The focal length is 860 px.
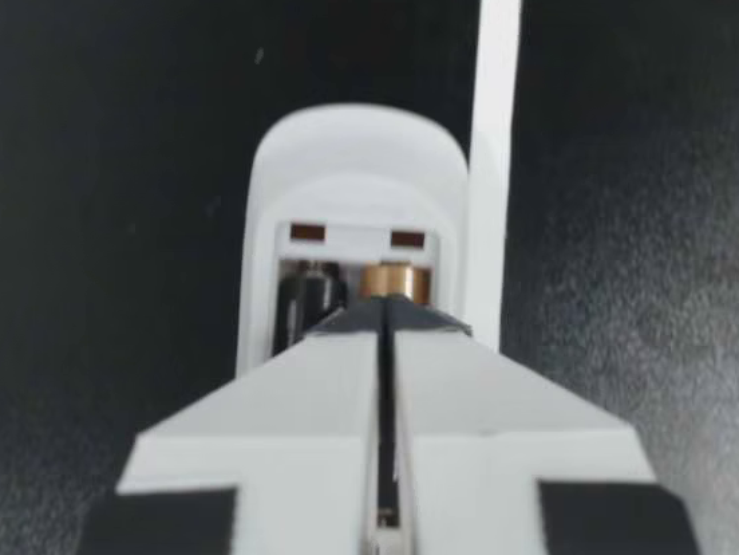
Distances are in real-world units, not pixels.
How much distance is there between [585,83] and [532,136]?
0.018 meters

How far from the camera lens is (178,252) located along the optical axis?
0.192 meters

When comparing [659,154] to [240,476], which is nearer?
[240,476]

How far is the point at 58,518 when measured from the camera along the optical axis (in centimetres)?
18.5

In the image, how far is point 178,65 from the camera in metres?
0.196

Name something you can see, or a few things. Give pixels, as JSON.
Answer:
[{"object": "battery", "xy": [391, 283]}]

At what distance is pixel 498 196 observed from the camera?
0.193m

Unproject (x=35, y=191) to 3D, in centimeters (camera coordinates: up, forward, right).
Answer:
(1.9, 19.3, -7.5)

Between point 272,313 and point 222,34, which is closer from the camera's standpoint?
point 272,313

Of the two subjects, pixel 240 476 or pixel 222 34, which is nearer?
pixel 240 476

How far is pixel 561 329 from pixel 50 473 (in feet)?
0.381

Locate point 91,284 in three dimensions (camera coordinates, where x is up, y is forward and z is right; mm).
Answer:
(-2, 191, -61)

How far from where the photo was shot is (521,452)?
2.53 inches

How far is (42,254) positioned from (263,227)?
5.5 cm

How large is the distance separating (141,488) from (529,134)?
0.151m

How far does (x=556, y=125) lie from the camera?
0.195 meters

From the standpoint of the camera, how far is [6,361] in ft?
0.620

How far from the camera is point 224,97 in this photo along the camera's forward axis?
0.195 meters
